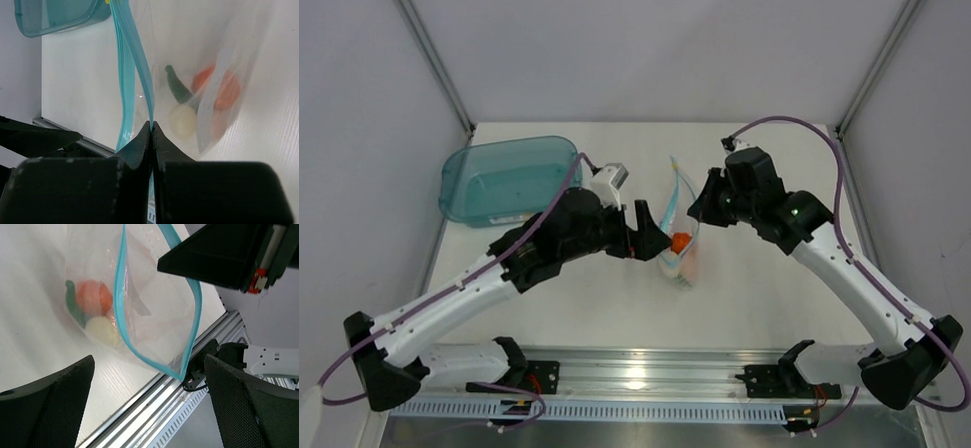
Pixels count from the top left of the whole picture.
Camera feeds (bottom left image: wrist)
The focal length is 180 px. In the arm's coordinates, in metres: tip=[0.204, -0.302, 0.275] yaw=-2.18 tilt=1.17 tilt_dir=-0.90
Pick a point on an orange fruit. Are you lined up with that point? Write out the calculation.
Orange fruit: pixel (93, 297)
Going straight down, the gripper lands at: (77, 368)
Error right in the picture ≈ 0.019 m
Error up in the picture ≈ 0.151 m
Picture right, in the arm's axes = (cos(yaw), sin(yaw)) = (cos(-2.18), sin(-2.18)) = (-0.572, -0.820)
Picture up, in the arm's axes = (-sin(yaw), cos(yaw)) = (0.820, -0.572)
Move = error right * picture right + error up * picture up = 0.019 * (-0.572, -0.820) + 0.151 * (0.820, -0.572) = (0.113, -0.102) m
New position = tip + move = (0.204, -0.302) + (0.113, -0.102) = (0.317, -0.404) m
Distance to move = sqrt(0.113^2 + (-0.102)^2) = 0.152 m
Lined up (within 0.02 m)? 0.152 >= 0.02, so no
